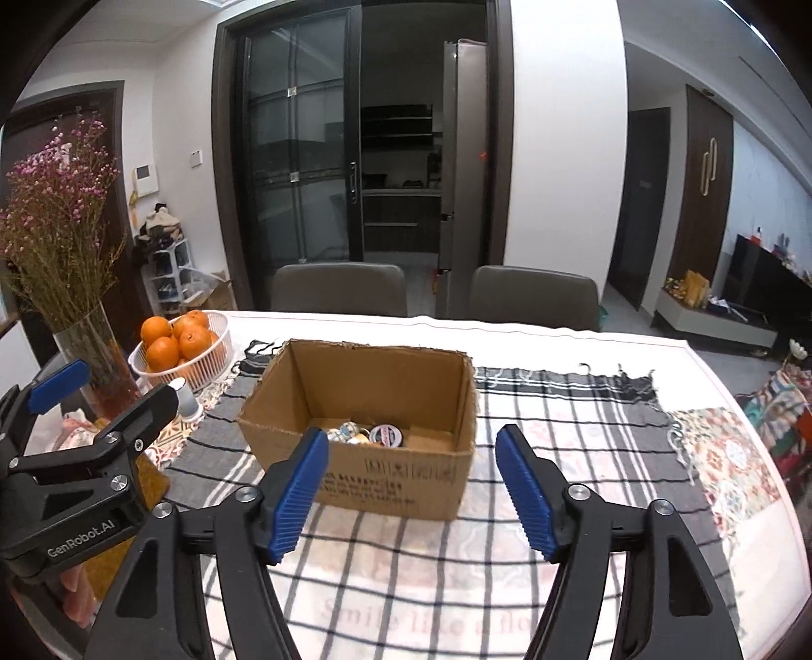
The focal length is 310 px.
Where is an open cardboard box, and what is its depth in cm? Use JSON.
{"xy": [386, 480], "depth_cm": 28.4}
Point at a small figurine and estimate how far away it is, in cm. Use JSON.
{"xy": [345, 432], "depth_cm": 40.6}
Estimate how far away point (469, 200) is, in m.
1.510
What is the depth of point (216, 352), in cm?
53.1
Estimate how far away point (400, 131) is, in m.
2.819
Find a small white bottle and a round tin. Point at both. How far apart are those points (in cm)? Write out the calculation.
Small white bottle: at (185, 399), depth ~ 43.2 cm
Round tin: at (386, 434), depth ~ 41.8 cm
Offset across the image ~ 35.4 cm
Depth offset = 43.2 - 41.8 = 1.4 cm
Distance = sqrt(offset across the image**2 + depth offset**2) = sqrt(35.4**2 + 1.4**2) = 35.4 cm
